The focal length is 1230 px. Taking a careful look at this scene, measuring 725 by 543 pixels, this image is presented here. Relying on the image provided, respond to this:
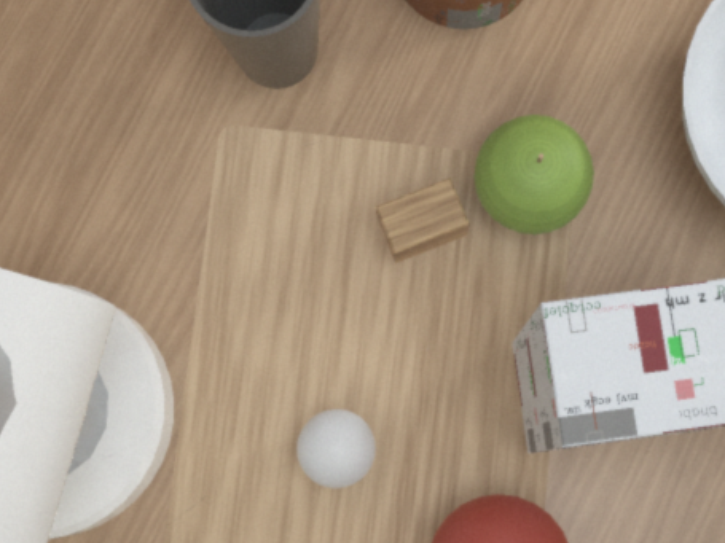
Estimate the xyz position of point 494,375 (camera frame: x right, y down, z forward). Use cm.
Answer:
(7.5, 5.9, 69.2)

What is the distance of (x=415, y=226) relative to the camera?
0.673 m

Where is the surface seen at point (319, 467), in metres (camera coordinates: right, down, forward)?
(-0.023, 0.104, 0.649)

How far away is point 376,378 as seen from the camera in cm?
69.4

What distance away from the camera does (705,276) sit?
0.696 m

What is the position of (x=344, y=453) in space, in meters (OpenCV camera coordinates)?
(-0.009, 0.096, 0.646)

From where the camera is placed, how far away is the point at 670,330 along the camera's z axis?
1.733 feet

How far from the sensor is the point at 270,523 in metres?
0.683

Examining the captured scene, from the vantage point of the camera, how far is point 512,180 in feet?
2.137

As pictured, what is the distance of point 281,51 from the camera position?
2.123 feet

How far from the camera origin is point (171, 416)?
685 mm

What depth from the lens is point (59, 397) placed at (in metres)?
0.544
